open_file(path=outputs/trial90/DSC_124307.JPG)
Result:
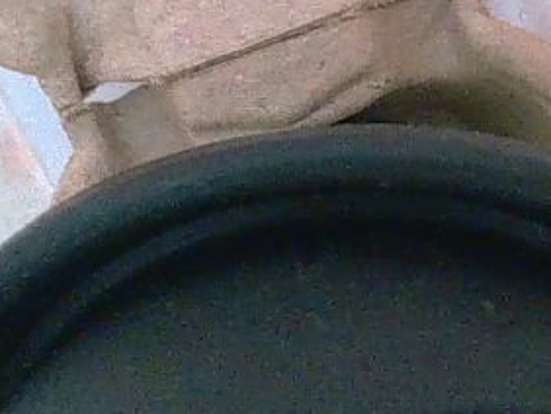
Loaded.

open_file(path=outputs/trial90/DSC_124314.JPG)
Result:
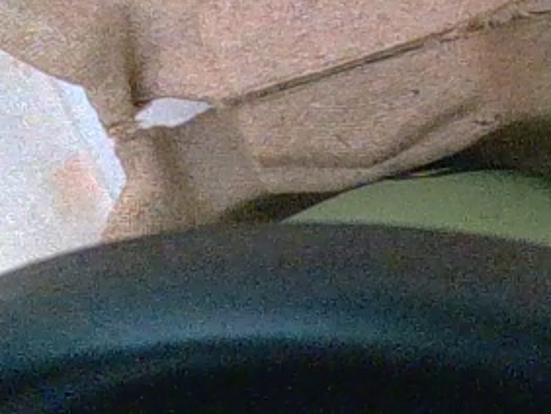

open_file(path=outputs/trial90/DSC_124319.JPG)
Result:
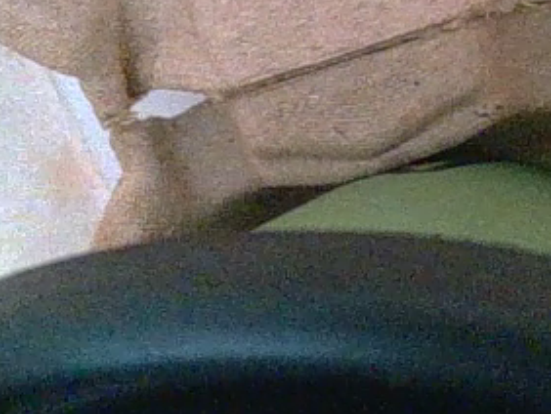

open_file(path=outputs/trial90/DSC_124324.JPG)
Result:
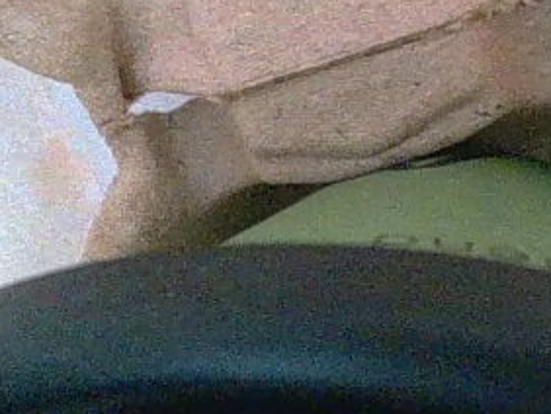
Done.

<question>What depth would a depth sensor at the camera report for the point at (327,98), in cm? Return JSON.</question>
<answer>{"answer_cm": 9.5}</answer>
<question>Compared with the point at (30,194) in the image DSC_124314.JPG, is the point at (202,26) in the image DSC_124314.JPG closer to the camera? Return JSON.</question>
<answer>{"answer": true}</answer>
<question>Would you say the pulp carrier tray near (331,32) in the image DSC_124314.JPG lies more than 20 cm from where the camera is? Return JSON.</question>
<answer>{"answer": false}</answer>
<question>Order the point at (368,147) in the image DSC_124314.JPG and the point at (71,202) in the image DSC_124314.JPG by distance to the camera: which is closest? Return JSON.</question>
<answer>{"answer": "point at (368,147) in the image DSC_124314.JPG"}</answer>
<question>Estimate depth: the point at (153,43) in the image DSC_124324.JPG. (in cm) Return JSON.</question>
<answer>{"answer_cm": 10.3}</answer>
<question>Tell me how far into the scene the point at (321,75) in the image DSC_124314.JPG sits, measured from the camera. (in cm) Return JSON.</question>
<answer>{"answer_cm": 9.7}</answer>
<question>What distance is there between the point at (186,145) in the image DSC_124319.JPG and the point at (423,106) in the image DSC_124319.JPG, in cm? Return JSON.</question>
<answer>{"answer_cm": 3.5}</answer>
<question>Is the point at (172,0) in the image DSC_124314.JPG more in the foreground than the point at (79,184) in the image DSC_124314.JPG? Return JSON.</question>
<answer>{"answer": true}</answer>
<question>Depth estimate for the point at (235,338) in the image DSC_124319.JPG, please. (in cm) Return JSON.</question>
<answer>{"answer_cm": 5.4}</answer>
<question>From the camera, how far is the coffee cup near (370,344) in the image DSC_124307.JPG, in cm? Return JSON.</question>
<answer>{"answer_cm": 5.6}</answer>
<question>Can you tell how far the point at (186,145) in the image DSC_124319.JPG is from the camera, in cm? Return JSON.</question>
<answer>{"answer_cm": 11.0}</answer>
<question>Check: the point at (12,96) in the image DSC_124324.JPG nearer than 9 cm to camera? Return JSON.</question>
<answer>{"answer": false}</answer>
